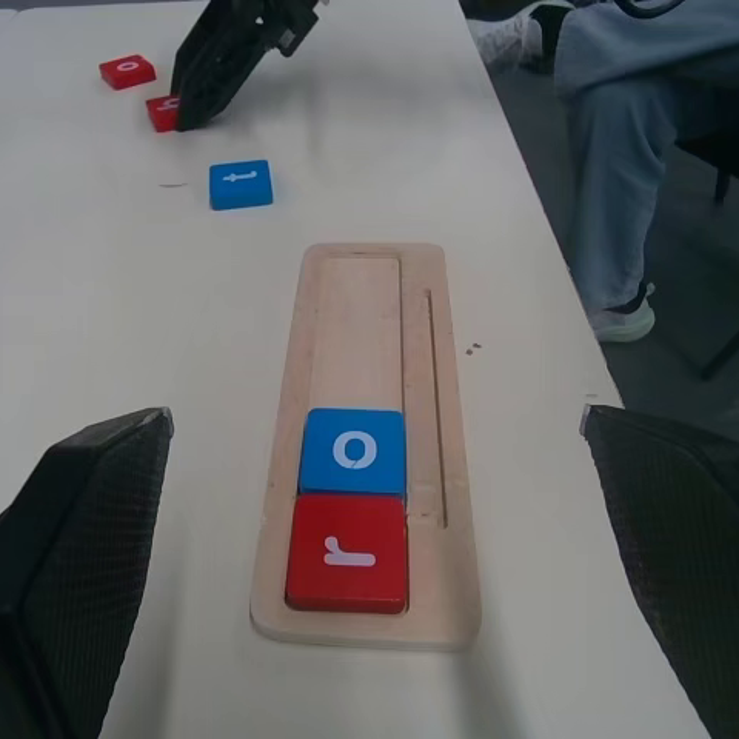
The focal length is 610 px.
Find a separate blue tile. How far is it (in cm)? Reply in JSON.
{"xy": [351, 447], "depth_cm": 18.7}
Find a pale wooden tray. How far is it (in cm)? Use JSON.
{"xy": [371, 322], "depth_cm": 23.7}
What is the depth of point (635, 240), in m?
1.059
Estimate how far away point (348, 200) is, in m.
0.302
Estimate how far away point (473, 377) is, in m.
0.220
